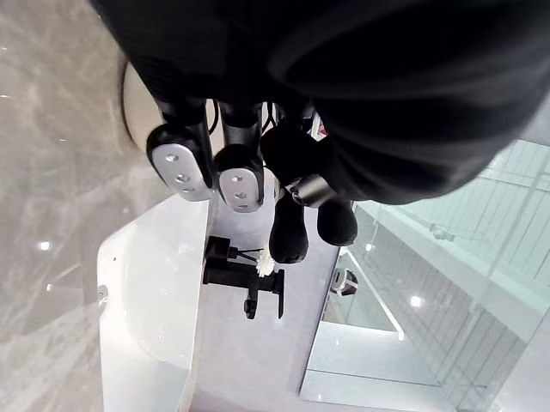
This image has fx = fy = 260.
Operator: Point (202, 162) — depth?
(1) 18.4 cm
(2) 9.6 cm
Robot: (2) 9.6 cm
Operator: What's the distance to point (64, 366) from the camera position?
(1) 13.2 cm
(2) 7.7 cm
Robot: (1) 13.2 cm
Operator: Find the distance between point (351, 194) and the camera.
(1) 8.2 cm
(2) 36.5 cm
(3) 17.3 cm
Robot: (1) 8.2 cm
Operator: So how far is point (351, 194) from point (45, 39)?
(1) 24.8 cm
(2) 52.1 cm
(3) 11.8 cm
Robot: (3) 11.8 cm
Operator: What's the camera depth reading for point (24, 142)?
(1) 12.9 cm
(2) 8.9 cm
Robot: (2) 8.9 cm
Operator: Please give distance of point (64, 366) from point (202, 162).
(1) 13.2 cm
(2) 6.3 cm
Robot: (1) 13.2 cm
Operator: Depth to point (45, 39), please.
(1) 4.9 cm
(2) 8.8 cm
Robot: (2) 8.8 cm
